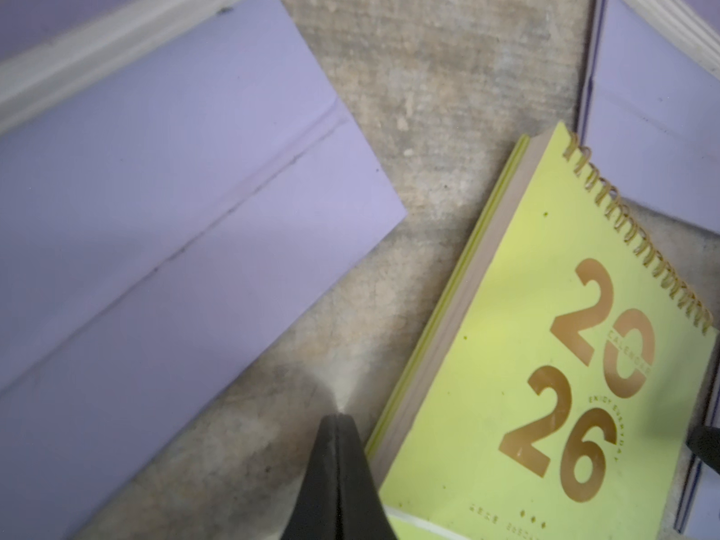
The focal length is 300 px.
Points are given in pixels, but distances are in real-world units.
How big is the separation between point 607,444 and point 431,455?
0.295 feet

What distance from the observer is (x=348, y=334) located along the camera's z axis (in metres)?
0.098

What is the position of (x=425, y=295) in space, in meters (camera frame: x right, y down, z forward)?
(0.023, 0.008, 0.110)

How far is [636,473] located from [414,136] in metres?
0.168

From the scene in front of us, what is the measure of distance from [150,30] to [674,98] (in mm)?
226

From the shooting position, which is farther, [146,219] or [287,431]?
[287,431]

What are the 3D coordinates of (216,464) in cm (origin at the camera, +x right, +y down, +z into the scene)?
(-4.1, 5.2, 8.4)

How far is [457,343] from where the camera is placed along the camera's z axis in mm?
95

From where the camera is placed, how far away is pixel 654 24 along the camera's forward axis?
146 millimetres

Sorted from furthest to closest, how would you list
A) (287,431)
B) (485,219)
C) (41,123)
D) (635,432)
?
1. (635,432)
2. (485,219)
3. (287,431)
4. (41,123)

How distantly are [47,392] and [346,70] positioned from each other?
112 millimetres

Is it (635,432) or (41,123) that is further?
(635,432)

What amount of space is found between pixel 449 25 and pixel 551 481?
161mm

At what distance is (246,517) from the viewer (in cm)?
8.9

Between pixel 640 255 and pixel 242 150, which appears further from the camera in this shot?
pixel 640 255

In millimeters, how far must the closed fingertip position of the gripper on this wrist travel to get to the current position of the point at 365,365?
21

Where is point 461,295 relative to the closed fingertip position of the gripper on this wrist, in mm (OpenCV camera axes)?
(40, -41, 6)

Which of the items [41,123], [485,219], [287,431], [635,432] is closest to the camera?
[41,123]

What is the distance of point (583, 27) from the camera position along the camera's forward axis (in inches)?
5.36

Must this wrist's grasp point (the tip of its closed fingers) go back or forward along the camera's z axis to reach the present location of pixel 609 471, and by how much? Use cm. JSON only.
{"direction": "forward", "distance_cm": 3.9}

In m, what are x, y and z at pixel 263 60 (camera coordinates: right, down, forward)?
(-0.027, -0.054, 0.080)

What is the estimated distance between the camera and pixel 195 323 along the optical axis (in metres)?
0.077

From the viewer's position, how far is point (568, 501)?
0.411 ft

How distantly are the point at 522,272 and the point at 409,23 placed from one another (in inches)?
3.42

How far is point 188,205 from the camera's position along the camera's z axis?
75 millimetres

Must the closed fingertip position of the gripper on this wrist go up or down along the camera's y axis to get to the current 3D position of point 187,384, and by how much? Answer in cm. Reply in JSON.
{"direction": "up", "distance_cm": 2.1}

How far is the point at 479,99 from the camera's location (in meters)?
0.115
